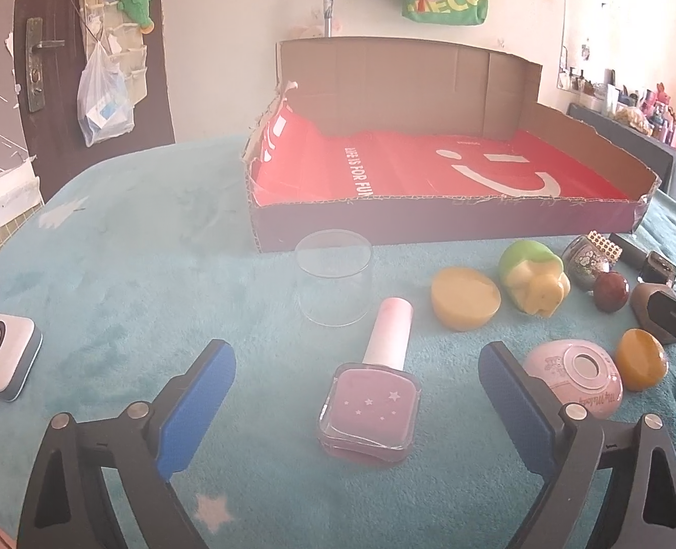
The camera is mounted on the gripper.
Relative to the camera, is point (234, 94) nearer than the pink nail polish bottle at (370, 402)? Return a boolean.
false
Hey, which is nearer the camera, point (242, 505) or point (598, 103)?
point (242, 505)
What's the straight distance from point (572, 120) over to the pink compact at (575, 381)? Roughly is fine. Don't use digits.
three hundred forty-eight millimetres
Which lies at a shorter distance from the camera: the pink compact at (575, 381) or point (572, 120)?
the pink compact at (575, 381)
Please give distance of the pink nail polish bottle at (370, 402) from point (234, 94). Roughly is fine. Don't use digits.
one thousand three hundred fifty-two millimetres
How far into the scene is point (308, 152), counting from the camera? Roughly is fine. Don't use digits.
two hundred ninety-eight millimetres
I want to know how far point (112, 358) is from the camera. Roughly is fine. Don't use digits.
one hundred thirty-four millimetres
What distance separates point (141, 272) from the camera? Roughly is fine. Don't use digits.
one hundred eighty-nine millimetres
